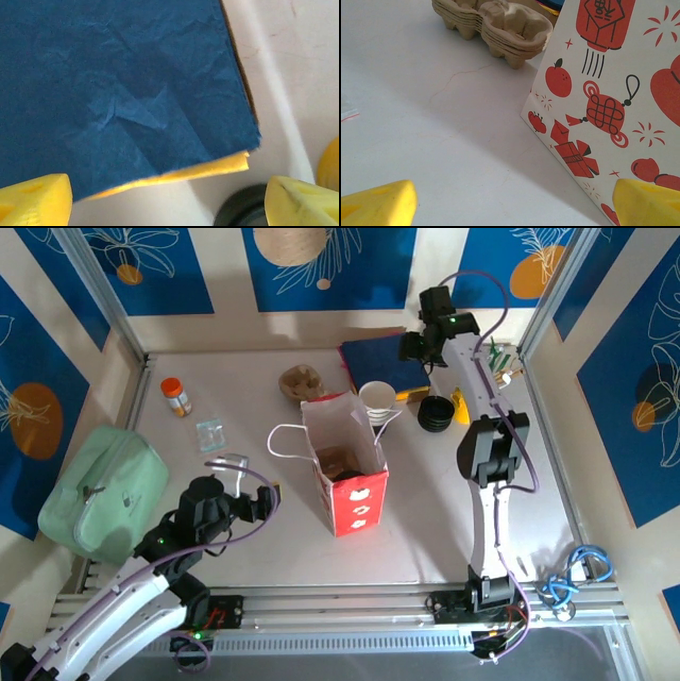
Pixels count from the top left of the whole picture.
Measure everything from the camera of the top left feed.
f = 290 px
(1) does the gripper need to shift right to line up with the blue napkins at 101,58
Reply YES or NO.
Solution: NO.
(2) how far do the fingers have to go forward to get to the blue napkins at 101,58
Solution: 124 mm.
